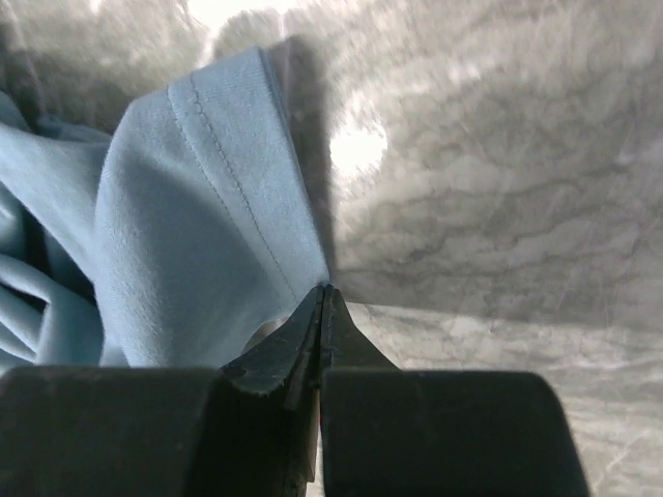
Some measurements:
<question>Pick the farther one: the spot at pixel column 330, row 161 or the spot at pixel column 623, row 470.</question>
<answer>That's the spot at pixel column 623, row 470.</answer>
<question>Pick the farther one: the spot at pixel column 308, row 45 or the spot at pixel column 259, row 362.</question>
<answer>That's the spot at pixel column 308, row 45.</answer>
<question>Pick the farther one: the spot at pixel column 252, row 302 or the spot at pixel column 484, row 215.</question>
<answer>That's the spot at pixel column 252, row 302.</answer>
